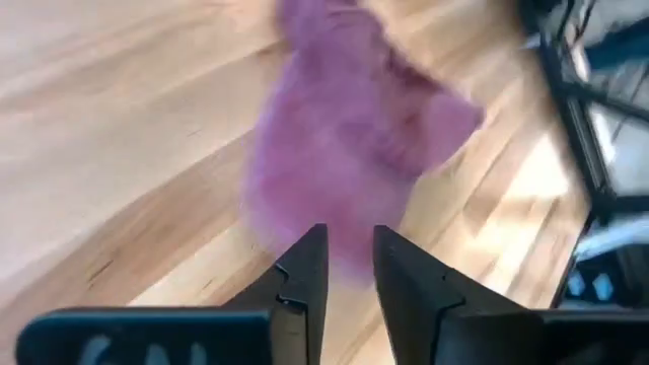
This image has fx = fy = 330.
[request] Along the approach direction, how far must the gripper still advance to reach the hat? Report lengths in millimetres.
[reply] 152
